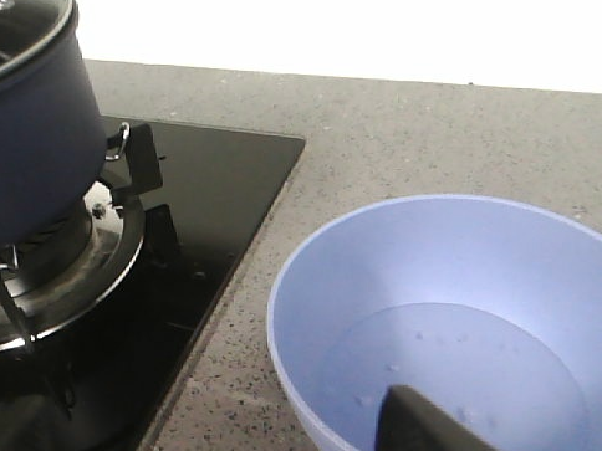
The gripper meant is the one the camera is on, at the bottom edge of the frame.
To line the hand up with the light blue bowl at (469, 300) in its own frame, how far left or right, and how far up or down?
Go 125mm to the right and 49mm down.
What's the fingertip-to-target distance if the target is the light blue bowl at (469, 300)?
That's about 222mm.
